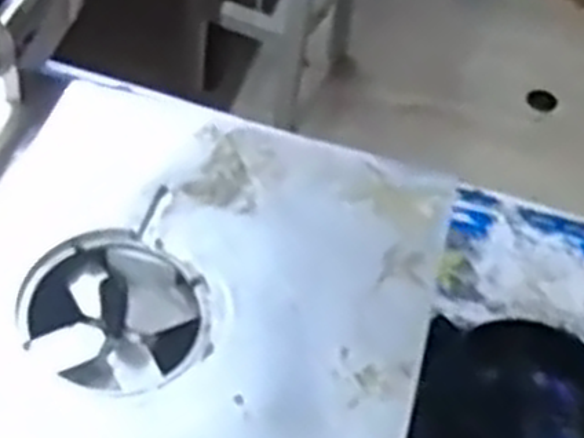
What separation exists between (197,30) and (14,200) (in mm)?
1169

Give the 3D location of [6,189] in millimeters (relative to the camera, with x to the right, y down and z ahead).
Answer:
(-162, -16, 571)

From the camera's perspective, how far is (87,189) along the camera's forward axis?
0.579 metres

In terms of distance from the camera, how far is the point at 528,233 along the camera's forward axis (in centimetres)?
79.6

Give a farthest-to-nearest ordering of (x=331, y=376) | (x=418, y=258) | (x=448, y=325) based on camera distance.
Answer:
(x=448, y=325) → (x=418, y=258) → (x=331, y=376)

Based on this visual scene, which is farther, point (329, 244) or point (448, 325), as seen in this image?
point (448, 325)

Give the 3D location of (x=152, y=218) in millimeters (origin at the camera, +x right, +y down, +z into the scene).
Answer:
(-78, 0, 568)

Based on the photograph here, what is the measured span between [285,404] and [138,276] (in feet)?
0.375

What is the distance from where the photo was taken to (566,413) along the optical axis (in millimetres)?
702

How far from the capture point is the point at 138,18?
1.617 meters

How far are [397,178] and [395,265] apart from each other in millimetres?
62

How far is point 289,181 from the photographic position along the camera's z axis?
1.944 feet

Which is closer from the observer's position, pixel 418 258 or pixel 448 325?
pixel 418 258

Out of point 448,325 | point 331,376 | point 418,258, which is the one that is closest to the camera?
point 331,376

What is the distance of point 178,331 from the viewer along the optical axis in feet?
1.778

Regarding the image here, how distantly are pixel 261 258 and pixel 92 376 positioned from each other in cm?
10.8

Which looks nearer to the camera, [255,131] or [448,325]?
[255,131]

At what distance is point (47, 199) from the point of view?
0.570 metres

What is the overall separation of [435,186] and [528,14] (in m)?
1.592

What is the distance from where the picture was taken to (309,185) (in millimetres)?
591

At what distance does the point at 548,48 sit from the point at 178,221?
1605 millimetres

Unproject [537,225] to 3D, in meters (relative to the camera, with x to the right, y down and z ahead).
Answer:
(0.173, 0.002, 0.804)

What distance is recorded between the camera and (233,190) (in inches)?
23.05
